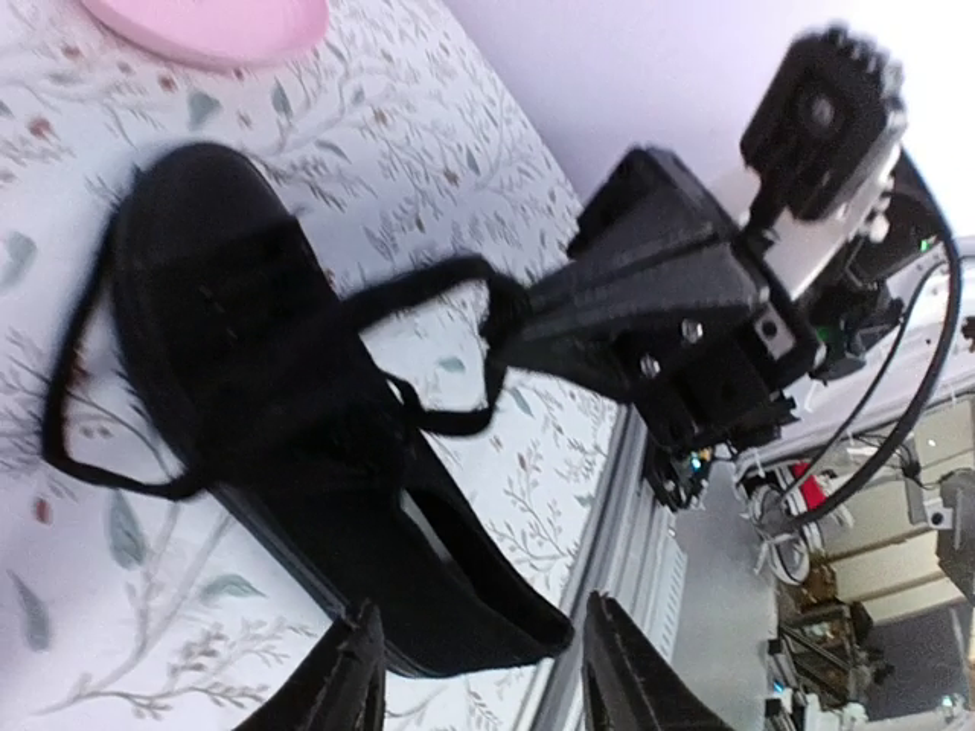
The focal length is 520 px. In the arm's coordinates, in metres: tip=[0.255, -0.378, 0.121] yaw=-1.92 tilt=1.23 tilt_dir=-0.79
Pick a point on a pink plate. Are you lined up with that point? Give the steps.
Pink plate: at (210, 34)
Going straight down, the gripper lands at: (235, 616)
Error right in the image ≈ -0.113 m
Error up in the image ≈ 0.277 m
Image right, in the arm's axes = (cos(yaw), sin(yaw)) = (cos(-1.92), sin(-1.92)) = (-0.342, -0.940)
Image up, in the arm's axes = (-sin(yaw), cos(yaw)) = (0.940, -0.342)
Move = error right × image right + error up × image up = -0.113 × (-0.342, -0.940) + 0.277 × (0.940, -0.342) = (0.299, 0.011) m
Target = tip + move = (0.255, -0.378) + (0.299, 0.011) = (0.554, -0.367) m
Length of the move = √(0.299² + 0.011²) = 0.299 m
Lined up (within 0.02 m)? 0.299 ≥ 0.02, so no
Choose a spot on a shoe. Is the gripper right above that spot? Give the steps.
Shoe: at (255, 376)
Going straight down, the gripper lands at: (235, 616)
Error right in the image ≈ -0.025 m (measured in the arm's xy plane; from this camera angle, the point appears right of the landing spot)
Error up in the image ≈ 0.073 m
Image right, in the arm's axes = (cos(yaw), sin(yaw)) = (cos(-1.92), sin(-1.92)) = (-0.342, -0.940)
Image up, in the arm's axes = (-sin(yaw), cos(yaw)) = (0.940, -0.342)
Move = error right × image right + error up × image up = -0.025 × (-0.342, -0.940) + 0.073 × (0.940, -0.342) = (0.077, -0.001) m
Target = tip + move = (0.255, -0.378) + (0.077, -0.001) = (0.332, -0.379) m
Length of the move = √(0.077² + (-0.001)²) = 0.077 m
Lined up (within 0.02 m)? 0.077 ≥ 0.02, so no
